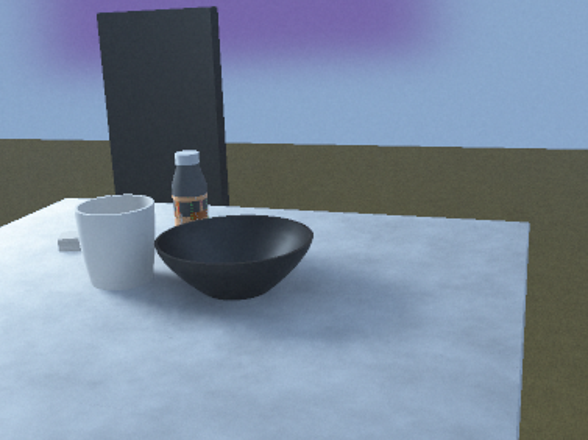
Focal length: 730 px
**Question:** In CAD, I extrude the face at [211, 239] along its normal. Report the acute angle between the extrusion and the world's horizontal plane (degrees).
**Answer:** 38

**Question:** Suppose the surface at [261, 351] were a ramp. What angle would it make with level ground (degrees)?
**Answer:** 0

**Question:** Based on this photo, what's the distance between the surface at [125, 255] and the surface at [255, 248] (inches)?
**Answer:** 6.1

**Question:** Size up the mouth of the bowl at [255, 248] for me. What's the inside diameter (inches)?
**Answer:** 6.6

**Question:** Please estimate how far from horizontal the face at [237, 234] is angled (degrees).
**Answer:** 54

